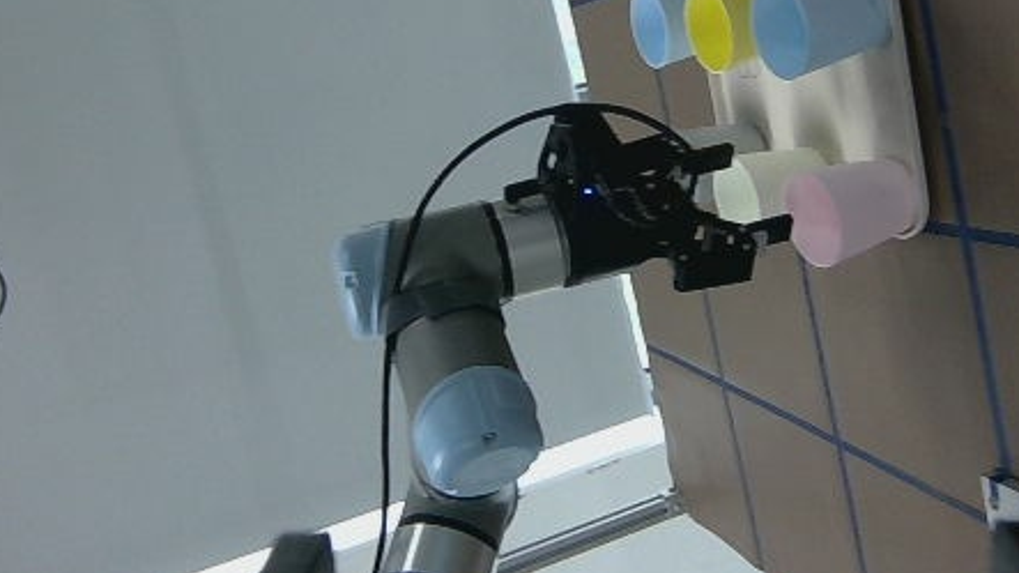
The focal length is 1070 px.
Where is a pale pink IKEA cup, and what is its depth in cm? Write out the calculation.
Location: (852, 205)
Endpoints: (845, 163), (861, 251)
Apparent size = √((861 − 845)² + (251 − 163)²) = 89 px
Physical size ≈ 6.7 cm
Depth = focal length × physical size / apparent size = 1070 × 6.7 / 89 = 80.6 cm
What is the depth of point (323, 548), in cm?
14.1
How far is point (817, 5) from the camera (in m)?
0.759
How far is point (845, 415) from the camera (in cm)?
101.4
